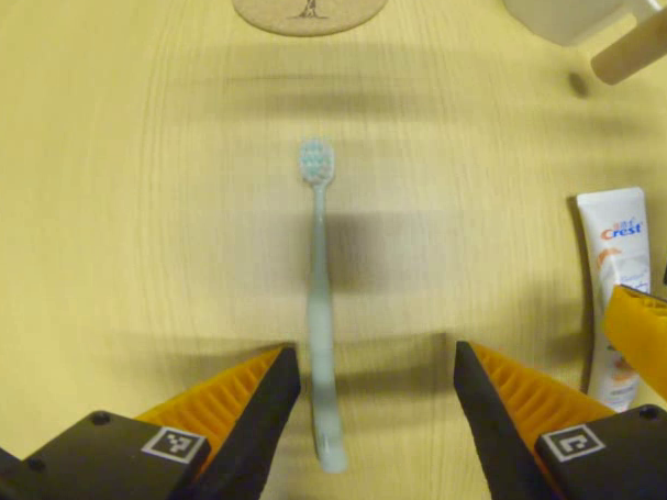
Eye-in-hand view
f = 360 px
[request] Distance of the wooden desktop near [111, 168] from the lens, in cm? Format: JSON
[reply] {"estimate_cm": 15.0}
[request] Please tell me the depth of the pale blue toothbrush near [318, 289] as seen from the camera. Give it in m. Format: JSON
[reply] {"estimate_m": 0.154}
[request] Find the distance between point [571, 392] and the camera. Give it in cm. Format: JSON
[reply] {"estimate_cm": 9.2}
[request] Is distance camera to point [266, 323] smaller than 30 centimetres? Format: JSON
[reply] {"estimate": true}
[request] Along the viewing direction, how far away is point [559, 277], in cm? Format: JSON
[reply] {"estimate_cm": 16.2}
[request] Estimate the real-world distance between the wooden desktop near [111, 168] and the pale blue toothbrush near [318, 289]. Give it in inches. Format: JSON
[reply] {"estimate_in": 4.9}
